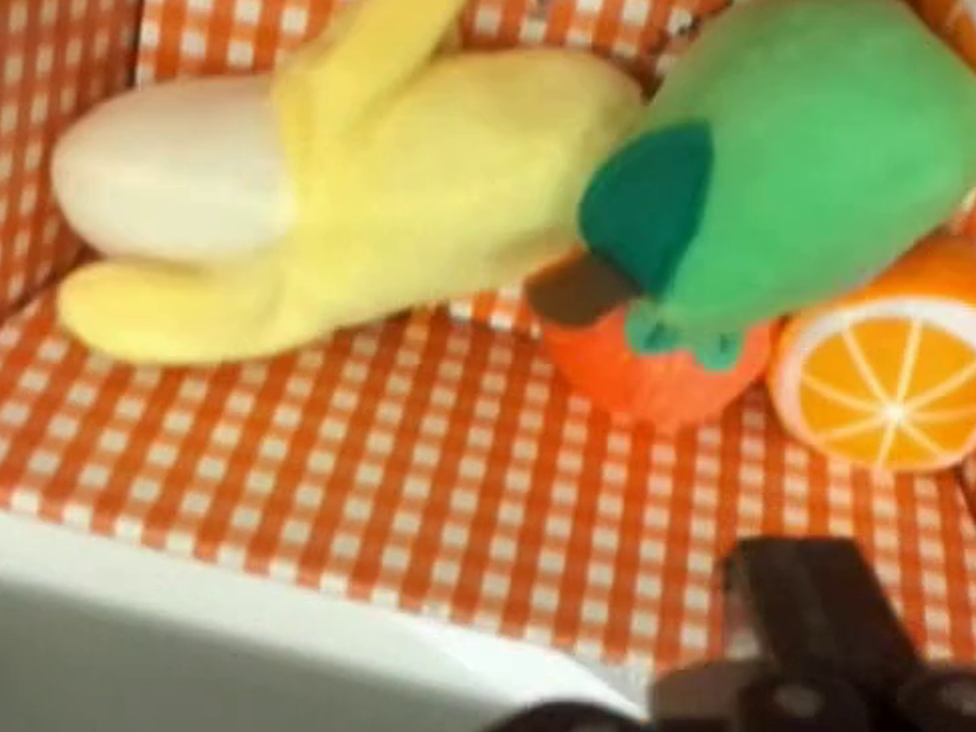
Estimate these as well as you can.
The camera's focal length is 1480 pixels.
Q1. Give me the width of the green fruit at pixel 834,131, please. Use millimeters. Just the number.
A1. 76

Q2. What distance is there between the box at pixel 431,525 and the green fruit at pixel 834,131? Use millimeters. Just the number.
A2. 118

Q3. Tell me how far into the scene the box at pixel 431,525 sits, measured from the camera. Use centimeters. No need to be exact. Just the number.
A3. 32

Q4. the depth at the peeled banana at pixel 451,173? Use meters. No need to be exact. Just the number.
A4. 0.31

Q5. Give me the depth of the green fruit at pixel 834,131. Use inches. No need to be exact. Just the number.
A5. 11

